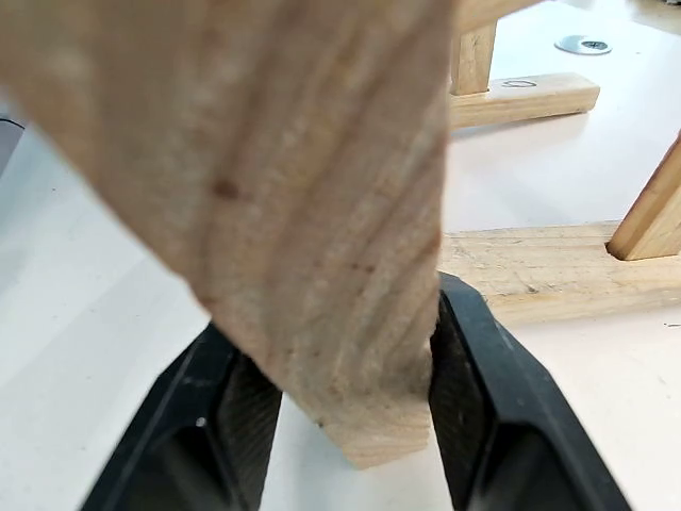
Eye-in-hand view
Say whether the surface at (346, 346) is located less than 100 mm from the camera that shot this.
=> yes
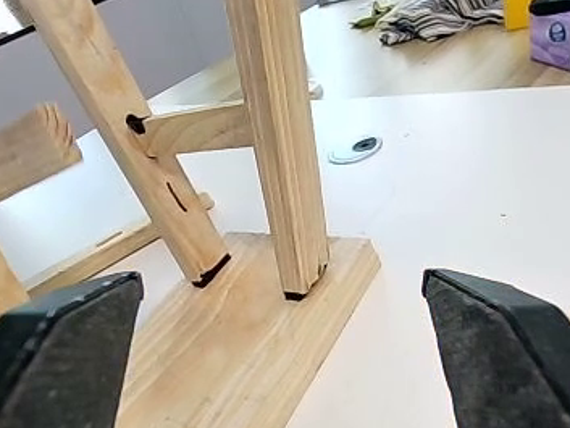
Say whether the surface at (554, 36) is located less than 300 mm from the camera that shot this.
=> no
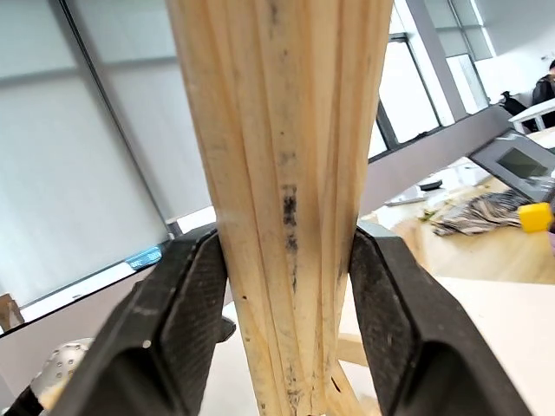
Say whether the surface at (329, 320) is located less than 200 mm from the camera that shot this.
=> yes
